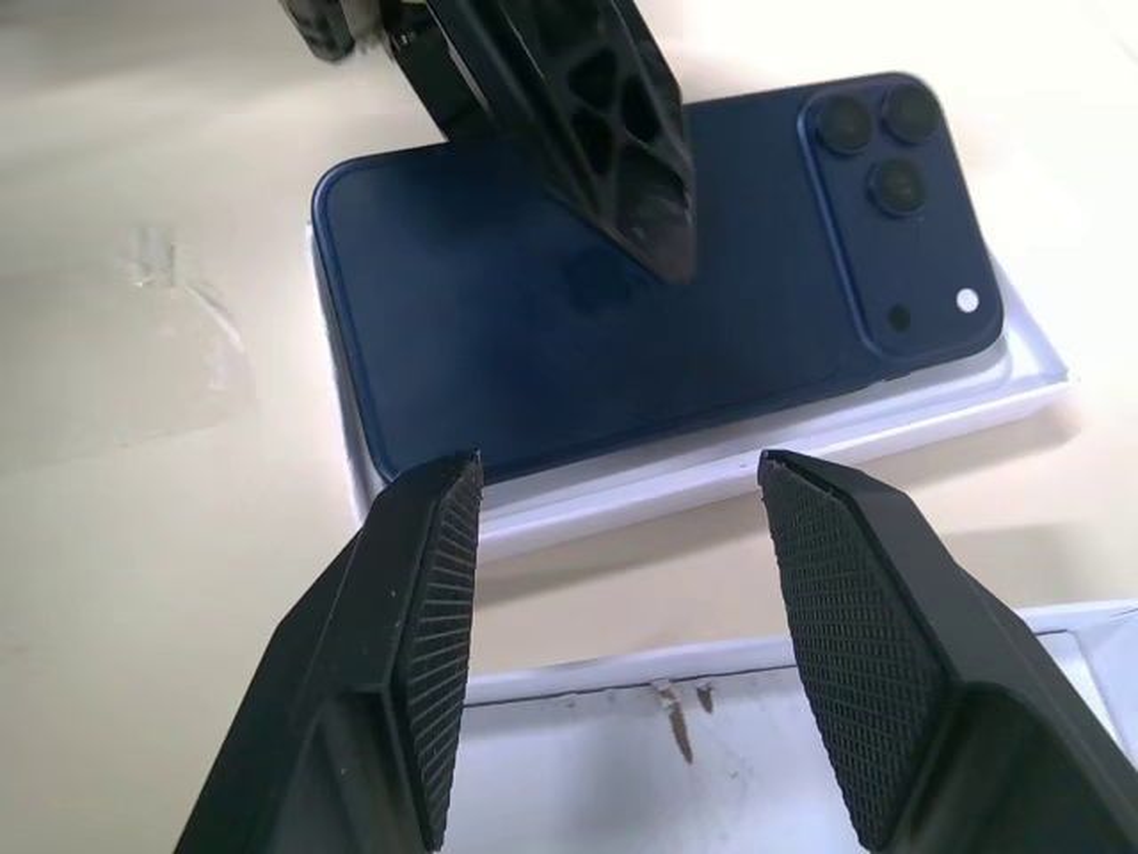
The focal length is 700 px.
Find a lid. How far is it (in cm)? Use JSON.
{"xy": [571, 79], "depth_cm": 10.7}
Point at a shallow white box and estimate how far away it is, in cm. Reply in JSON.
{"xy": [626, 488], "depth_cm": 15.3}
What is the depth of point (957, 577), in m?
0.067
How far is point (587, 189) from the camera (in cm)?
11.4
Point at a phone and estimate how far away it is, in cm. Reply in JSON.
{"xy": [840, 214], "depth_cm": 16.6}
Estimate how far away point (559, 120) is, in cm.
10.7
